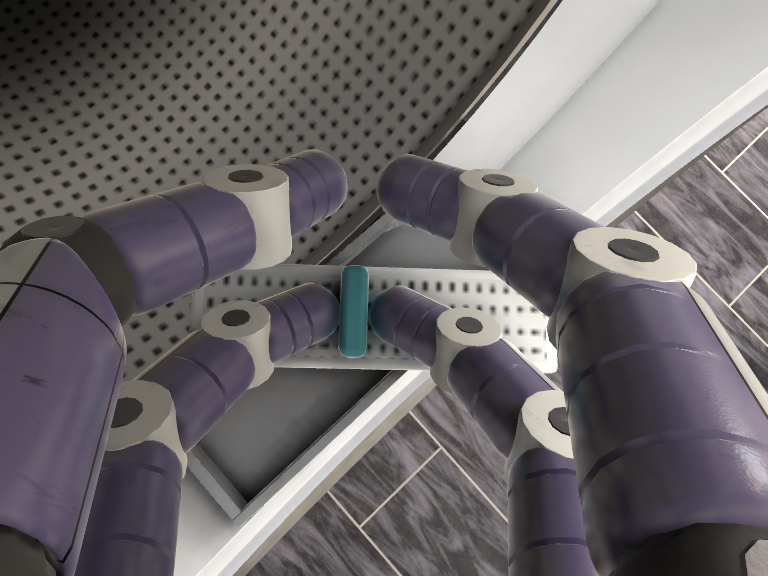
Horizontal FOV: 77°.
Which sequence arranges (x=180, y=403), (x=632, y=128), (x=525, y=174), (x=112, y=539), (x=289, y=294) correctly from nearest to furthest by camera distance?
(x=112, y=539) → (x=180, y=403) → (x=289, y=294) → (x=632, y=128) → (x=525, y=174)

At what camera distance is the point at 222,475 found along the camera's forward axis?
0.237 metres

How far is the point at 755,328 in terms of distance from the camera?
1454 millimetres

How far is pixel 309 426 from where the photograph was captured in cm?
24.6

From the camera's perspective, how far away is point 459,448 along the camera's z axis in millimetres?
1351

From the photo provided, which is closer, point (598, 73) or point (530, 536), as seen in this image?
point (530, 536)

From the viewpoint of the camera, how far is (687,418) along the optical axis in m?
0.068

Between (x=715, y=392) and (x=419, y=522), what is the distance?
1.392m

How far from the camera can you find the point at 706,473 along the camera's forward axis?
61 millimetres

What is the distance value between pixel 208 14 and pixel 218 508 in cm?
33.0

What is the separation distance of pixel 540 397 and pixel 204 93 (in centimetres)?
31.9

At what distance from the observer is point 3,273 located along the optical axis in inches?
3.50

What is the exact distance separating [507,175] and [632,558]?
0.126 m

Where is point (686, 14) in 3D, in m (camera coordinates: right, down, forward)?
(0.118, -0.106, 0.187)

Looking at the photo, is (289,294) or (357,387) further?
(357,387)

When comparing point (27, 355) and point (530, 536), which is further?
point (530, 536)

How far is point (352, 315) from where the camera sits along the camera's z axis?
7.96 inches

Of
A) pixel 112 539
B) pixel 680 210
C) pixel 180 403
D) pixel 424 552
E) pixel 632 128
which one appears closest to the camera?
pixel 112 539

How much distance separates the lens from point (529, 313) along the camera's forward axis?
0.235 metres

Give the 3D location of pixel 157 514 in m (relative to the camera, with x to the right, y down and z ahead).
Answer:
(-0.056, 0.056, 0.119)

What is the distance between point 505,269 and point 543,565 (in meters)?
0.076

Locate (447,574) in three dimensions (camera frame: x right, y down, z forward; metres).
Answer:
(0.172, 0.775, 1.298)

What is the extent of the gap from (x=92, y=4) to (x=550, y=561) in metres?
0.449
